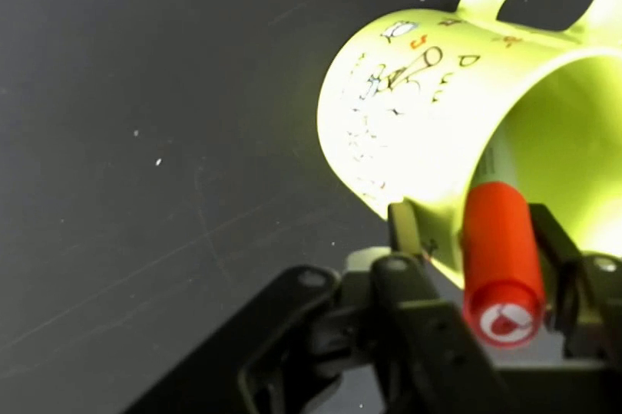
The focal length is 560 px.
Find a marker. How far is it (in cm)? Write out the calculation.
Pixel: (501, 244)
Endpoints: (461, 238), (533, 236)
Apparent span = sqrt((533 - 461)^2 + (238 - 236)^2) = 72 px
Actual span: about 1.9 cm
Distance = focal length * actual span / apparent span = 560 * 1.9 / 72 = 14.8 cm
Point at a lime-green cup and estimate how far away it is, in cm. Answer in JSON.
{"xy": [405, 120], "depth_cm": 17.3}
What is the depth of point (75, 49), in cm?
18.2
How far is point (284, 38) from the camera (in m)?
0.212
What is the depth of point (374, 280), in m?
0.122
